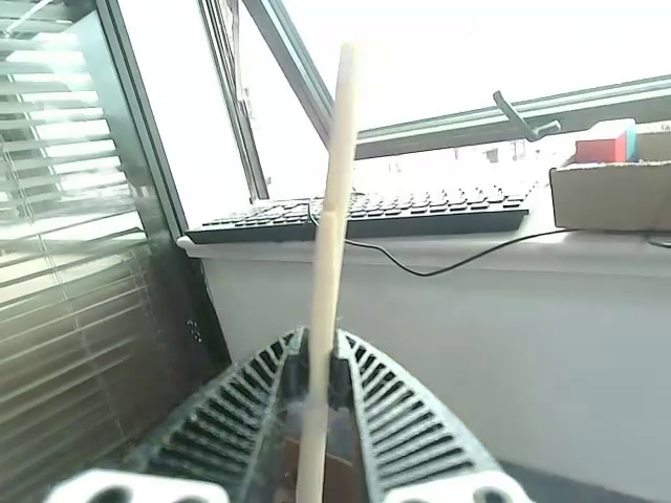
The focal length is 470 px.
Q: how far is it the spot at column 521, row 296 to the spot at column 432, row 387
(in cm)
A: 17.3
Q: The spot at column 613, row 114 from the spot at column 291, row 231, distance? (in cm)
A: 47.6
Q: Depth of the spot at column 124, row 485 from the viewer? (in cm)
A: 7.1
Q: For this image, determine the depth of the spot at column 613, row 114. (in cm)
A: 65.3
Q: At what distance from the camera does the spot at column 371, row 387 appear? (in cm)
A: 10.4
